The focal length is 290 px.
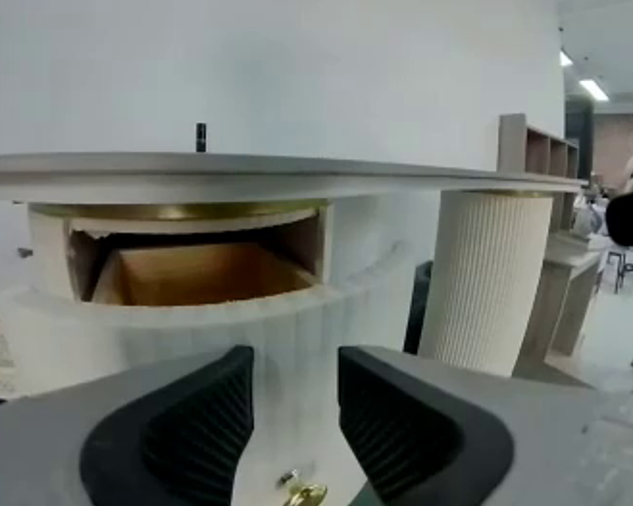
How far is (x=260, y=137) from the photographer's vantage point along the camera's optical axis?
73.5 cm

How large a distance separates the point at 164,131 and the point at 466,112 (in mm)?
1176

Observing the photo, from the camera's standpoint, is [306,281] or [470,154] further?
[470,154]

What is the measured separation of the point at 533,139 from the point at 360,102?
113.8cm

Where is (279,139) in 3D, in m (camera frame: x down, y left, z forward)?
(-0.315, 0.101, 0.761)

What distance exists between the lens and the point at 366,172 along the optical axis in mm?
214

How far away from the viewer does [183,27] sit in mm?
557

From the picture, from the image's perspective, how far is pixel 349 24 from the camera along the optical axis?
0.748 metres

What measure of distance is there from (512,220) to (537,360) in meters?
1.027

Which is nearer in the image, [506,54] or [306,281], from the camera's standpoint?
[306,281]

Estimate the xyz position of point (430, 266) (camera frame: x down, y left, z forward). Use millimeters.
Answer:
(59, -447, 1120)

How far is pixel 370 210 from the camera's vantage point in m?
0.964

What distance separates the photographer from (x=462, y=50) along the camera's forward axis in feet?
3.282

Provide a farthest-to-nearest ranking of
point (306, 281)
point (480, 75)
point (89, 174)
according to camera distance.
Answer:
point (480, 75) → point (306, 281) → point (89, 174)

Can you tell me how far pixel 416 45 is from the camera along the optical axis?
886mm

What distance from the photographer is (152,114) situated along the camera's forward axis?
595mm

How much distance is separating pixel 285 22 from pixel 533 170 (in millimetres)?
1497

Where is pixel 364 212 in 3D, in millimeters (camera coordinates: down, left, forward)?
(-133, -161, 955)

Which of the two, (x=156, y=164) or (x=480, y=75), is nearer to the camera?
(x=156, y=164)

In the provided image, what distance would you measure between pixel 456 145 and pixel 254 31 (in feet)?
2.973

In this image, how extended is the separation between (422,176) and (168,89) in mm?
652

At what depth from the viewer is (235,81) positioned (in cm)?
66.1

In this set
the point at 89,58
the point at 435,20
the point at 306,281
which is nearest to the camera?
the point at 306,281
